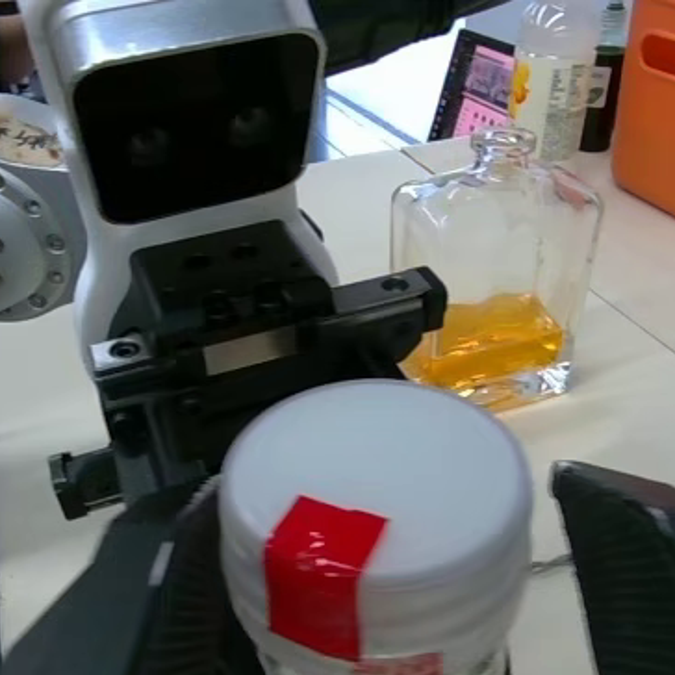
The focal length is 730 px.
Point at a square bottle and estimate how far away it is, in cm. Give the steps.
Location: (501, 279)
Edge pixels: (390, 246), (588, 284)
Apparent size = √((588 - 390)² + (284 - 246)²) = 202 px
Real size ≈ 9.9 cm
Depth = focal length × real size / apparent size = 730 × 9.9 / 202 = 35.8 cm
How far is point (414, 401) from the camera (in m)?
0.10
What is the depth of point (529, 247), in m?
0.34
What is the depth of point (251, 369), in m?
0.15
